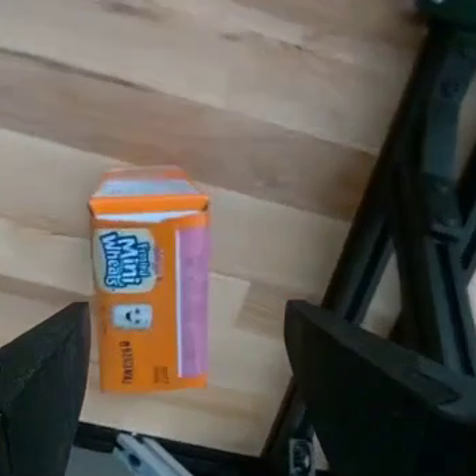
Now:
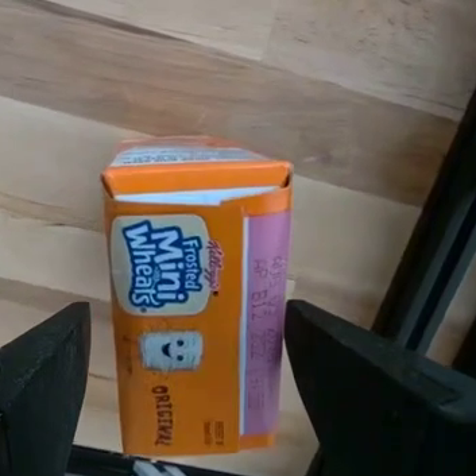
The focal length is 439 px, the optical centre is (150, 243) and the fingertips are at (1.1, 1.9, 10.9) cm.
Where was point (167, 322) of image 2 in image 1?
[128, 297]
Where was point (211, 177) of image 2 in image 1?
[155, 204]
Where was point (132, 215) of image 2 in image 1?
[106, 228]
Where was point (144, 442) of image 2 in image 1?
[115, 382]
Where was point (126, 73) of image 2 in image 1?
[113, 115]
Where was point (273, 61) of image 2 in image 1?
[229, 106]
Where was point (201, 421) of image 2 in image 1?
[152, 366]
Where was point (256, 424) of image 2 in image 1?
[191, 369]
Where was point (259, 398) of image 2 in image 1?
[193, 351]
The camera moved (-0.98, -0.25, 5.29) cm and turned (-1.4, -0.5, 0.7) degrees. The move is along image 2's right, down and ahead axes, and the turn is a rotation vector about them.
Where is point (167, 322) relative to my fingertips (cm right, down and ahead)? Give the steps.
Same point in image 1: (128, 297)
Lens distortion: small
Corrected for the turn = (128, 297) rotated by (1.4, 0.5, -0.7) degrees = (132, 286)
Parallax in y = 286 − 322 = -36 px
Pixels from centre = 286 − 243 = 43 px
Depth = (focal length × move down − pixels from centre × move ahead) ÷ parallax = (439 × (-0.25) − 43 × 5.29) ÷ (-36) = (-109.75 − 227.47) ÷ (-36) = -337.22 ÷ (-36) = 9.4 cm
Right of the camera = (x − centre x) × depth ÷ focal length = (167 − 150) × 9.4 ÷ 439 = 0.4 cm
Down from the camera = (y − centre y) × depth ÷ focal length = (322 − 243) × 9.4 ÷ 439 = 1.7 cm
Offset = (right, down, depth) − fingertips = (0.4, 1.7, 9.4) − (1.1, 1.9, 10.9) = (-0.7, -0.2, -1.5) cm
Between the fingers? yes
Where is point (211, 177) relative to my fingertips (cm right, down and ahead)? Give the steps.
Same point in image 1: (155, 204)
Lens distortion: small
Corrected for the turn = (155, 204) rotated by (1.4, 0.5, -0.7) degrees = (158, 193)
Parallax in x = 158 − 211 = -53 px
Pixels from centre = 158 − 150 = 8 px
Depth = (focal length × move right − pixels from centre × move ahead) ÷ parallax = (439 × (-0.98) − 8 × 5.29) ÷ (-53) = (-430.22 − 42.32) ÷ (-53) = -472.54 ÷ (-53) = 8.9 cm
Right of the camera = (x − centre x) × depth ÷ focal length = (211 − 150) × 8.9 ÷ 439 = 1.2 cm
Down from the camera = (y − centre y) × depth ÷ focal length = (177 − 243) × 8.9 ÷ 439 = -1.3 cm
Offset = (right, down, depth) − fingertips = (1.2, -1.3, 8.9) − (1.1, 1.9, 10.9) = (0.1, -3.2, -2.0) cm
Between the fingers? no
